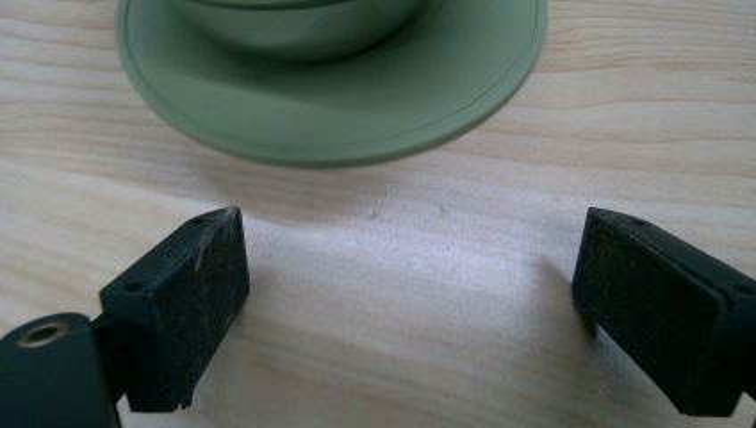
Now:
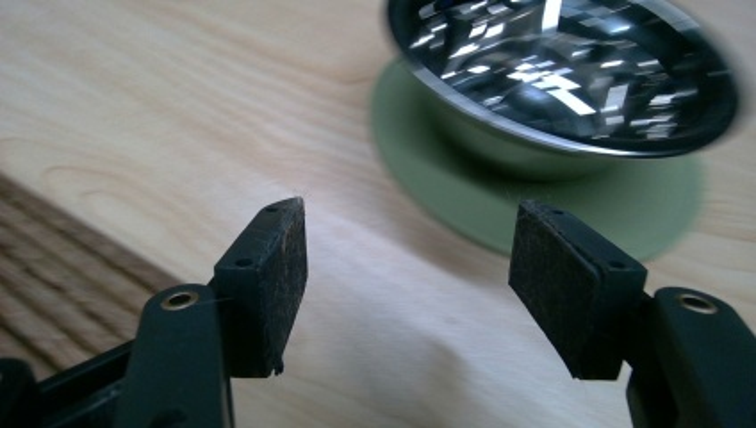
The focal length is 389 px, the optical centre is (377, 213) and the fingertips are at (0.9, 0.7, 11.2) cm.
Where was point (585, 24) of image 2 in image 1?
out of view
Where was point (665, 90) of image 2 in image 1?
out of view
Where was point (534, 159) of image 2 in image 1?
[313, 26]
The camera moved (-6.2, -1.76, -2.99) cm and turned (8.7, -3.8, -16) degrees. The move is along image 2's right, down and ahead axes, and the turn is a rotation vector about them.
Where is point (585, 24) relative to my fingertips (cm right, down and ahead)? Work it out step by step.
In image 1: out of view, so can't triangulate
Depth ≈ 18.9 cm
Right of the camera ≈ 10.2 cm
Down from the camera ≈ -9.3 cm
From the fingertips = (right, down, depth) − fingertips = (10.2, -9.3, 18.9) − (0.9, 0.7, 11.2) = (9.3, -10.0, 7.7) cm
Would the fingertips close on that exact spot? no
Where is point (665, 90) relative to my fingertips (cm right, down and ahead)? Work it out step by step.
In image 1: out of view, so can't triangulate
Depth ≈ 16.5 cm
Right of the camera ≈ 12.4 cm
Down from the camera ≈ -5.3 cm
From the fingertips = (right, down, depth) − fingertips = (12.4, -5.3, 16.5) − (0.9, 0.7, 11.2) = (11.5, -6.0, 5.3) cm
Would the fingertips close on that exact spot? no
